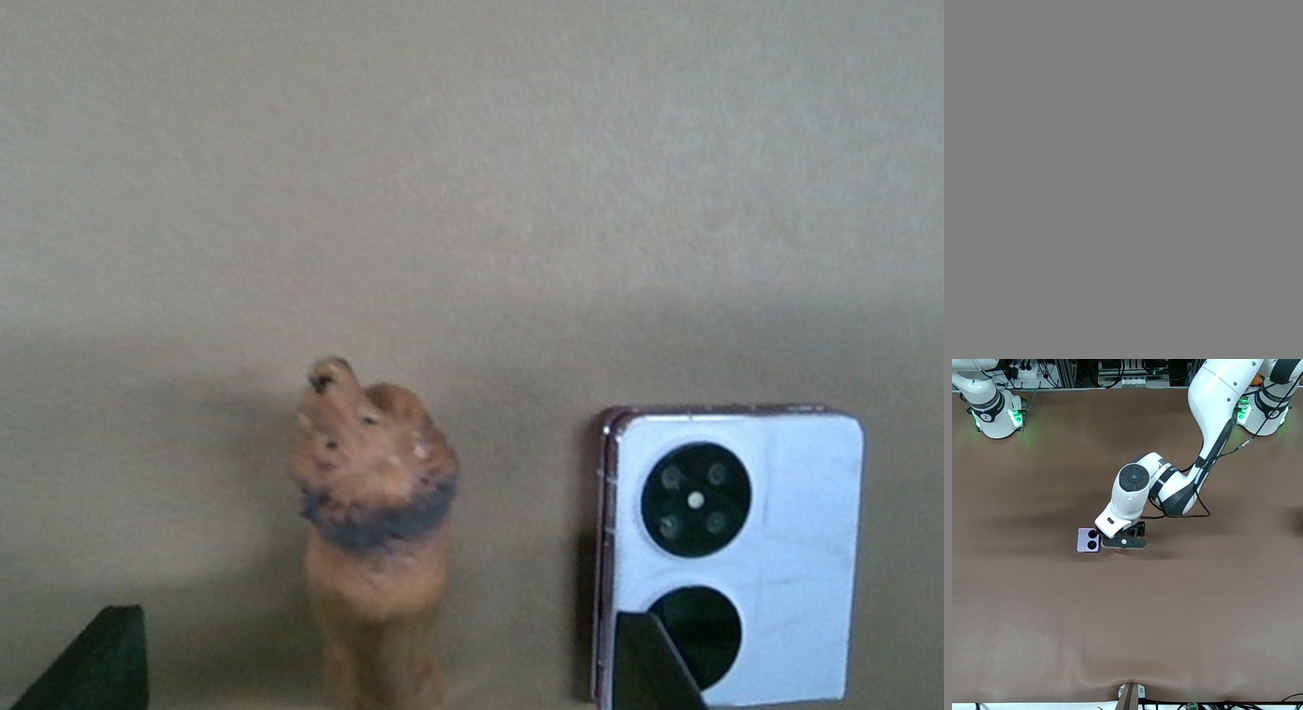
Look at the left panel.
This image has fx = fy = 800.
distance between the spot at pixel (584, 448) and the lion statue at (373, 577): 9.1 centimetres
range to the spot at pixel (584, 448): 22.8 centimetres
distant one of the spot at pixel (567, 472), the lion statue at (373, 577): The spot at pixel (567, 472)
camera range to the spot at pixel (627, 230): 22.3 centimetres
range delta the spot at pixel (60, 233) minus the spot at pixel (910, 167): -4.5 centimetres
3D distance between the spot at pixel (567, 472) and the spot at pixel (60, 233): 14.9 centimetres
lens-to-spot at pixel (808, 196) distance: 23.3 centimetres
